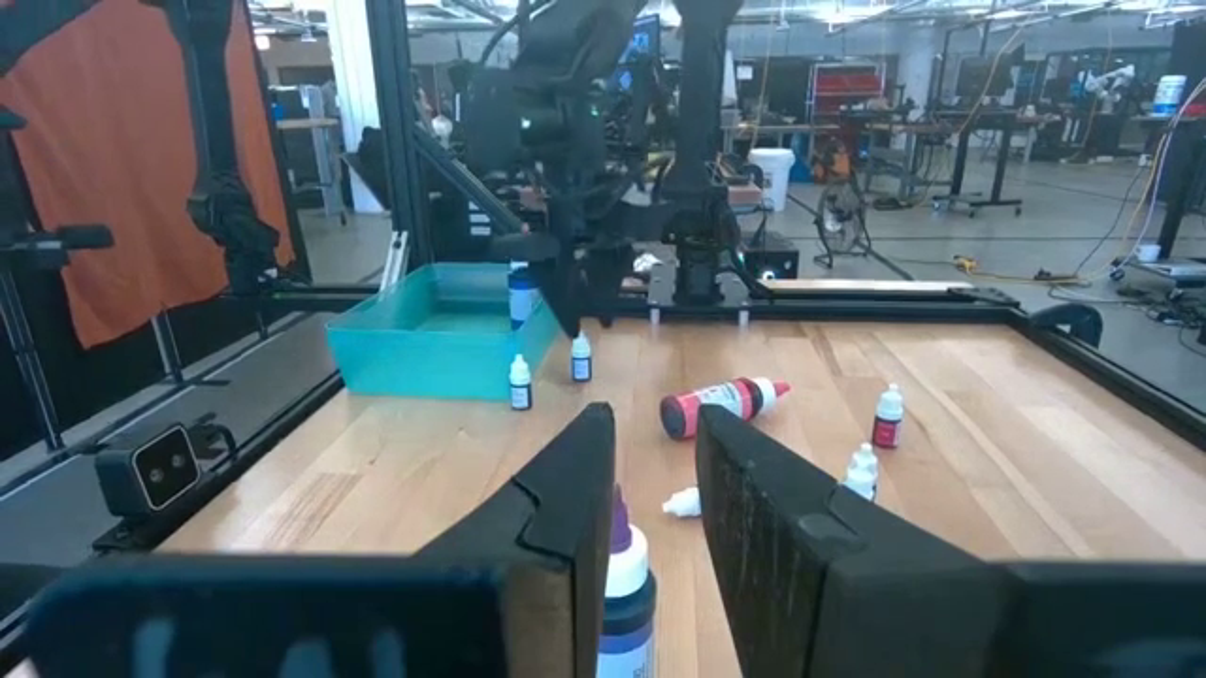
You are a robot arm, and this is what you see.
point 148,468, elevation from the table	4.3 centimeters
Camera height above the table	25.1 centimeters
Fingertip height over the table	19.5 centimeters
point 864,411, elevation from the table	0.0 centimeters
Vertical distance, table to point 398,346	5.2 centimeters
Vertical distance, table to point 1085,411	0.0 centimeters
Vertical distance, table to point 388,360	3.7 centimeters
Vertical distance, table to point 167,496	2.0 centimeters
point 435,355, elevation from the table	4.4 centimeters
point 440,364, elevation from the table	3.5 centimeters
